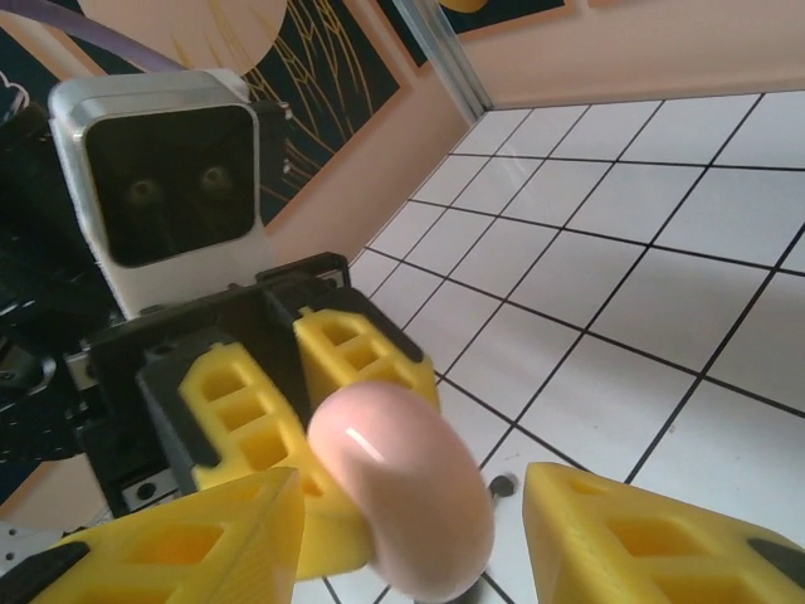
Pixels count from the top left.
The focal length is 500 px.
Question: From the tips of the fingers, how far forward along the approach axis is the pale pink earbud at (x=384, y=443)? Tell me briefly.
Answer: 0.6 cm from the fingertips.

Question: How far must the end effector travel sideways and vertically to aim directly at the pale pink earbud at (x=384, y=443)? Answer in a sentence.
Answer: Shift 0.6 cm left and 0.6 cm up.

